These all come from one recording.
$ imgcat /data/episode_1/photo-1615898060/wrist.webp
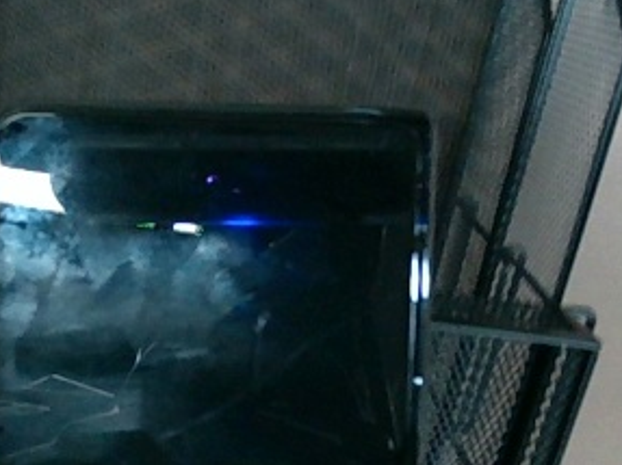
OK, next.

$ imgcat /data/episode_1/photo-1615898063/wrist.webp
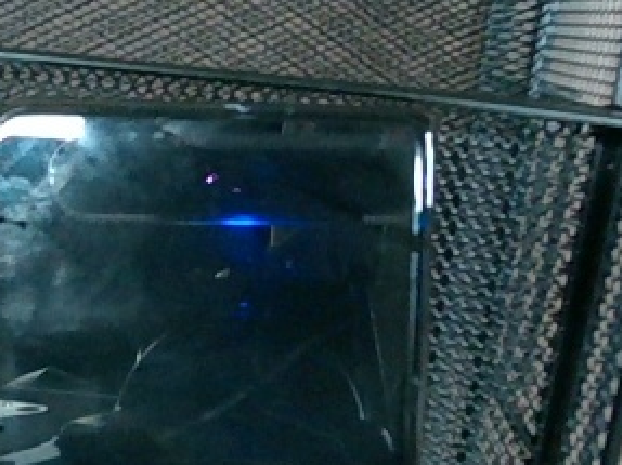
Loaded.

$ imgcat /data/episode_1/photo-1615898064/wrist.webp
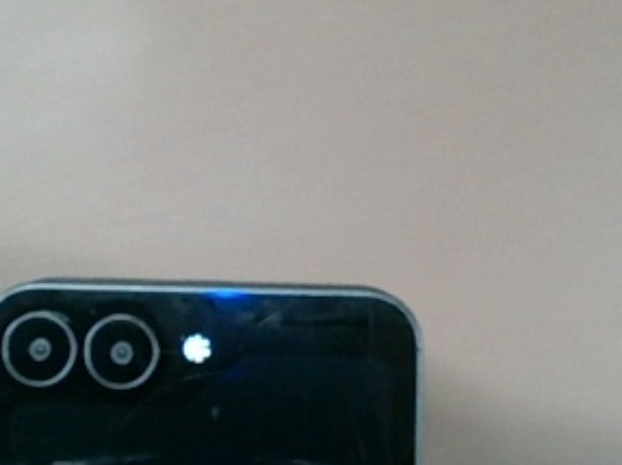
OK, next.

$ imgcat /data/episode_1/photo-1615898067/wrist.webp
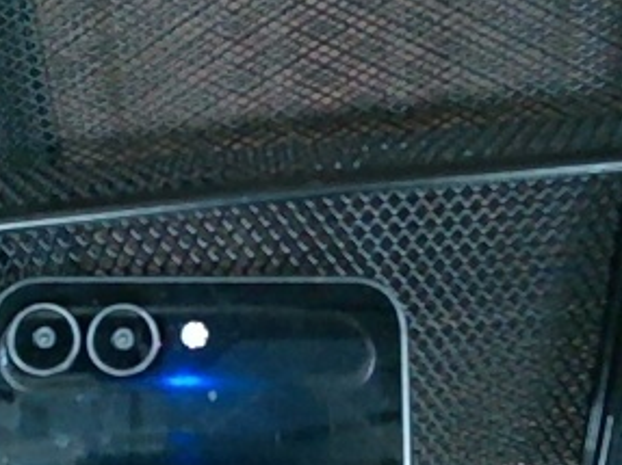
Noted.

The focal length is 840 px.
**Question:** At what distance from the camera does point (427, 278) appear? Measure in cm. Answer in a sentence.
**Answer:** The depth at point (427, 278) is 15.8 centimetres.

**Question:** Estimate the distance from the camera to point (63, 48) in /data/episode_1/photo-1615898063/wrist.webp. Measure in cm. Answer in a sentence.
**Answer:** Point (63, 48) in /data/episode_1/photo-1615898063/wrist.webp has a depth from the camera of 28.9 centimetres.

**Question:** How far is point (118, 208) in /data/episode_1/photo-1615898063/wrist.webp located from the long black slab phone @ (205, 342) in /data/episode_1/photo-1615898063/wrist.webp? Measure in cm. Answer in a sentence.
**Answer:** The distance from point (118, 208) in /data/episode_1/photo-1615898063/wrist.webp to the long black slab phone @ (205, 342) in /data/episode_1/photo-1615898063/wrist.webp is 2.7 centimetres.

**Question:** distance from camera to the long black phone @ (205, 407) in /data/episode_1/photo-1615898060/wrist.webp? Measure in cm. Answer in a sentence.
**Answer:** The distance between the lens and the long black phone @ (205, 407) in /data/episode_1/photo-1615898060/wrist.webp is 14.2 centimetres.

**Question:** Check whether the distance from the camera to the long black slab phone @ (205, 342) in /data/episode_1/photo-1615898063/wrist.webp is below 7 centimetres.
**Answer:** no

